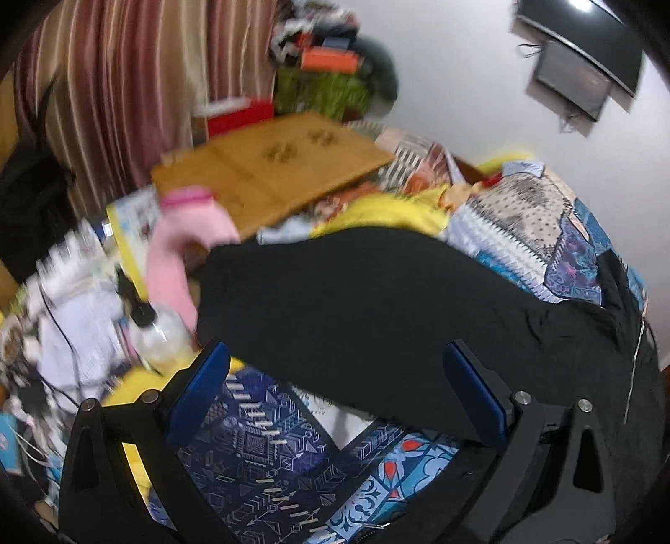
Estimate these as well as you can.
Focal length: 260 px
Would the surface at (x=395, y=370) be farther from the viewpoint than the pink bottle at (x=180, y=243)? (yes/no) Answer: no
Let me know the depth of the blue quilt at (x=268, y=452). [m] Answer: 0.156 meters
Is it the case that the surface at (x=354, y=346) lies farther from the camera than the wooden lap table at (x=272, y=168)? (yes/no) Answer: no
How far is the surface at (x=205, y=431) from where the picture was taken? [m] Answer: 0.155 meters
